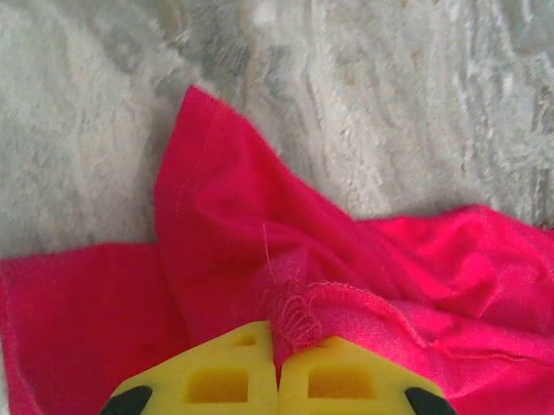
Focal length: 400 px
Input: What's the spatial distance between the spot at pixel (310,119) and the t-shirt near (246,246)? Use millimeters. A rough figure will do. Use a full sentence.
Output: Between the spot at pixel (310,119) and the t-shirt near (246,246), the distance is 92 mm.
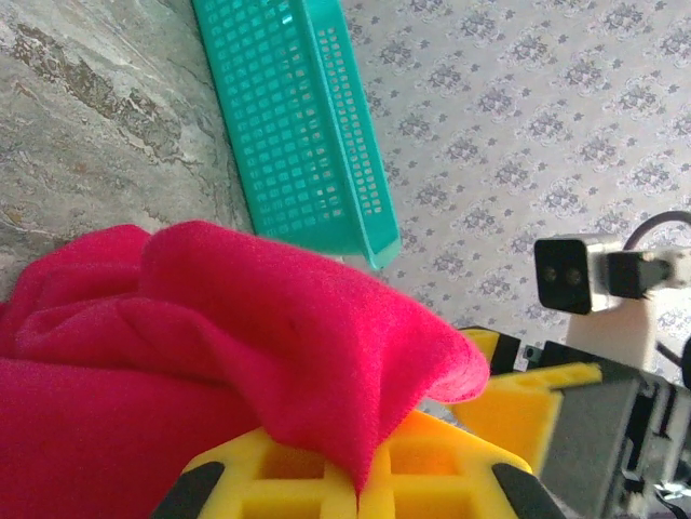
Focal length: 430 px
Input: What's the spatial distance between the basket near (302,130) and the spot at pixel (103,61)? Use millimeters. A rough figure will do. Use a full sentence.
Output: Between the basket near (302,130) and the spot at pixel (103,61), the distance is 145 mm.
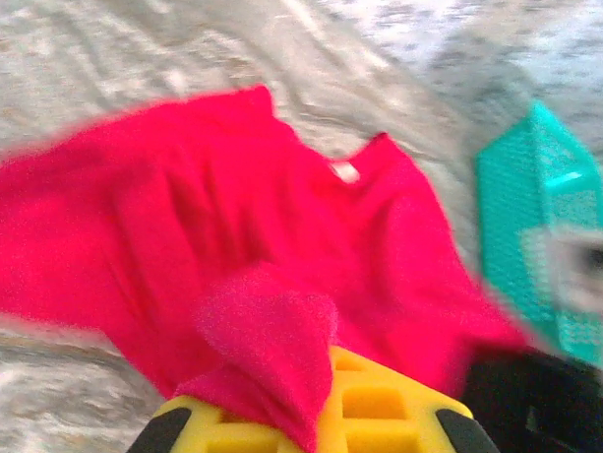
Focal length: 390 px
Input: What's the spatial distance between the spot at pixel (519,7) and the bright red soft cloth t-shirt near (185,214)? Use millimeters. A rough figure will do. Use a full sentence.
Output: Between the spot at pixel (519,7) and the bright red soft cloth t-shirt near (185,214), the distance is 468 mm.
